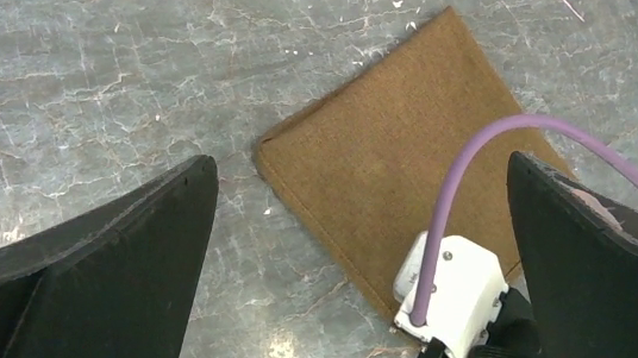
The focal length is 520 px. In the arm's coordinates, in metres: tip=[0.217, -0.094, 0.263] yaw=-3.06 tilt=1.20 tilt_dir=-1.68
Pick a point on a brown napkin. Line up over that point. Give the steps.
Brown napkin: at (356, 157)
Going straight down, the gripper lands at: (208, 217)
Gap right in the picture ~ 0.116 m
Gap up in the picture ~ 0.051 m
Picture right, in the arm's axes = (cos(yaw), sin(yaw)) = (cos(-3.06), sin(-3.06)) = (-0.997, -0.082)
Picture up, in the arm's axes = (-sin(yaw), cos(yaw)) = (0.082, -0.997)
Move = gap right * picture right + gap up * picture up = 0.116 * (-0.997, -0.082) + 0.051 * (0.082, -0.997) = (-0.111, -0.060) m
Target = tip + move = (0.217, -0.094) + (-0.111, -0.060) = (0.106, -0.154) m
Distance to move = sqrt((-0.111)**2 + (-0.060)**2) = 0.126 m
Lined up before the move (within 0.02 m)? 0.126 >= 0.02, so no
